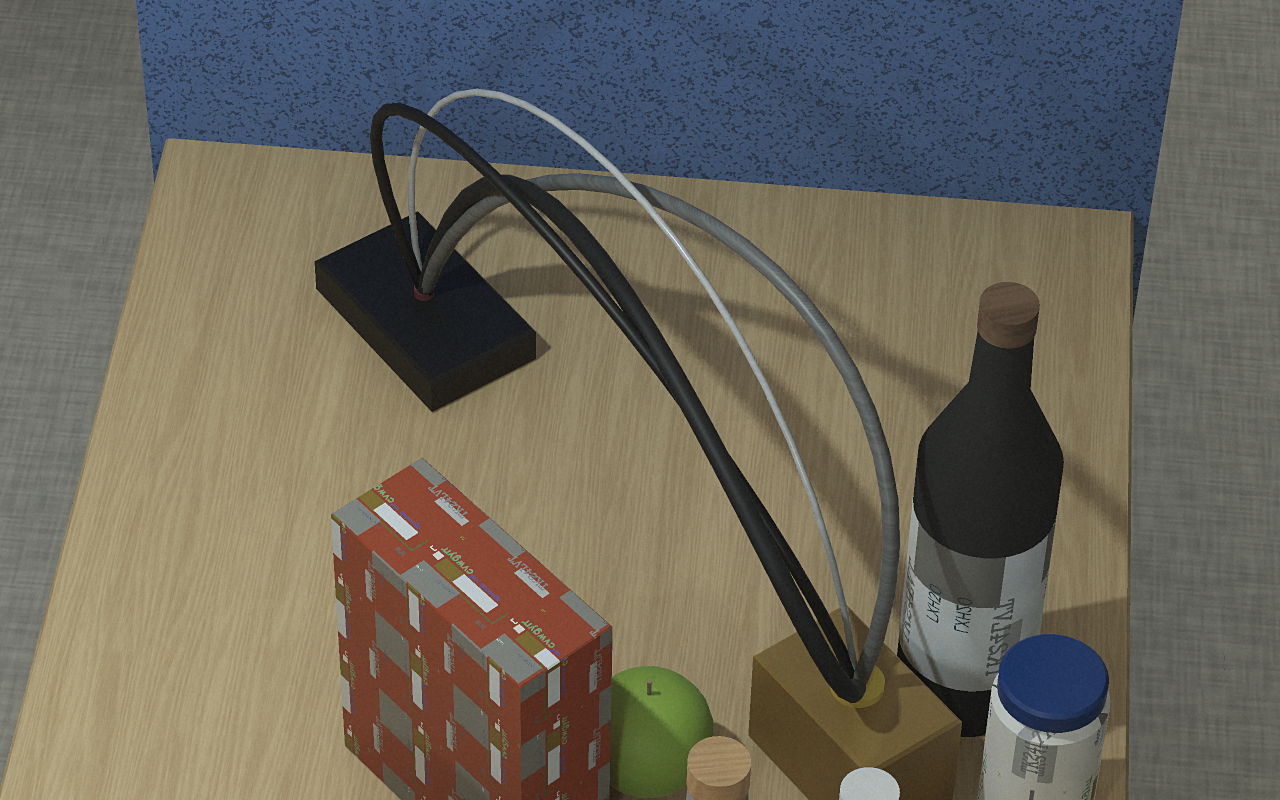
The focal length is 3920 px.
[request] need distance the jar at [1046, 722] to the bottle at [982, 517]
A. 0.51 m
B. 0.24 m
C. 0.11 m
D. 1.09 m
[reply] C.
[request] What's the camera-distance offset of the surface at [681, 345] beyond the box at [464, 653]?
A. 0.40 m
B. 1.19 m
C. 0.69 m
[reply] A.
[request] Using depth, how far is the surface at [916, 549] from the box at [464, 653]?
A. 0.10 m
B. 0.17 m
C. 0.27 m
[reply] C.
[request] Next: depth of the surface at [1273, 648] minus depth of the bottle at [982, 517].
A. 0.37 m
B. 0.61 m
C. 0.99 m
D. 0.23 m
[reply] C.
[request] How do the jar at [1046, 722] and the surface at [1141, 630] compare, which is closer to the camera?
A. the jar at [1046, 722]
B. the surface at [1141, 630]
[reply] A.
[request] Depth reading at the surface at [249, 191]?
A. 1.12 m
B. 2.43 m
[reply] B.
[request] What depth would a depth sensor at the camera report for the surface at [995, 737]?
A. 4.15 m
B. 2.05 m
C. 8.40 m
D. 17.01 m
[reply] B.
